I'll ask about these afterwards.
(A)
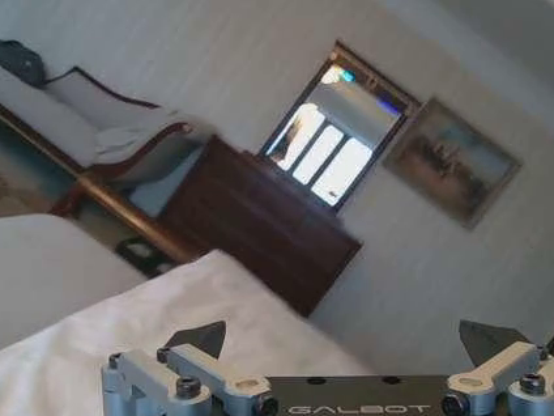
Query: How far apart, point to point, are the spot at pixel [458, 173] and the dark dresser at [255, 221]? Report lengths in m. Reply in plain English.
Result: It's about 1.5m.
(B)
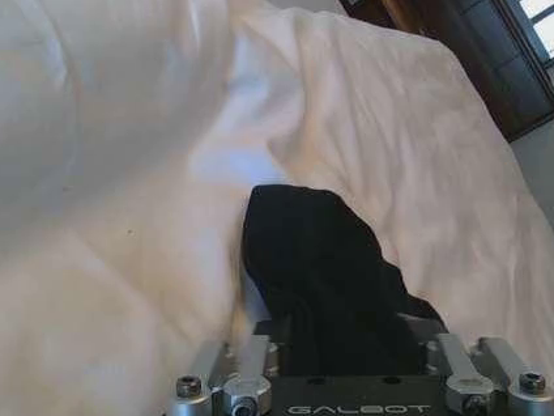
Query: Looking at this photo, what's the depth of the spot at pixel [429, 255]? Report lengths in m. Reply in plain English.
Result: 0.4m from the camera.
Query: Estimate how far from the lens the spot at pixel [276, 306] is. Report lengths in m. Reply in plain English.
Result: Depth: 0.2m.
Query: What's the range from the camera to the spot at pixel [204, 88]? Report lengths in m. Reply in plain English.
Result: It's about 0.3m away.
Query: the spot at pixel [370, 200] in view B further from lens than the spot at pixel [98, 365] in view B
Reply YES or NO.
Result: YES
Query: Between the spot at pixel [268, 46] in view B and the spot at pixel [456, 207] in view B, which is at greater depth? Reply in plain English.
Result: The spot at pixel [456, 207] in view B sits farther back.
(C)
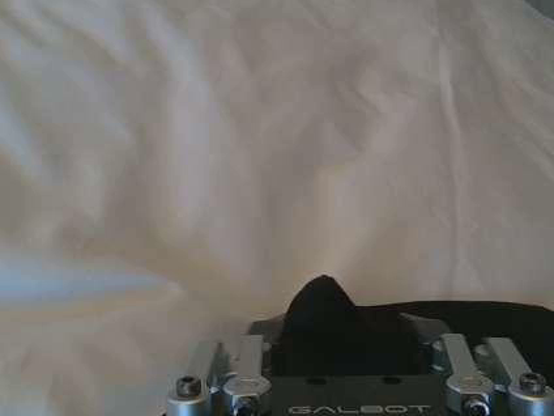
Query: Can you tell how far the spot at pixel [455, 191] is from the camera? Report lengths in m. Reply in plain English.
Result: 0.3m from the camera.
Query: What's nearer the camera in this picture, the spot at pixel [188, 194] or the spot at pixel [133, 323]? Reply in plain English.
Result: The spot at pixel [133, 323], it seems.
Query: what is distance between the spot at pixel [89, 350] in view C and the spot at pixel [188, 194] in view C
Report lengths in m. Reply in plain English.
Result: Approximately 0.1m.
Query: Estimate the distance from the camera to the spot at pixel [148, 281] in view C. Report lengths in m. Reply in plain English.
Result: Its depth is about 0.2m.
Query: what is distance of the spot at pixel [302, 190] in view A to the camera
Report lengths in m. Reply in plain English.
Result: I'd estimate 3.6m.
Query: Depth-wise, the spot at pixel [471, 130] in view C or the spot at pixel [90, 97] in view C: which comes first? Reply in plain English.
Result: the spot at pixel [90, 97] in view C
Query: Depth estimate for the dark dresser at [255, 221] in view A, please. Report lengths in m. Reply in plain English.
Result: 3.2m from the camera.
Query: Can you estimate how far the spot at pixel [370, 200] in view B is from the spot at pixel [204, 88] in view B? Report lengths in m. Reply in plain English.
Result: My estimate is 0.2m.
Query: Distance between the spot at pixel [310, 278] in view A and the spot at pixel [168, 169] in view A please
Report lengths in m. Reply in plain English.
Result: Roughly 1.2m.
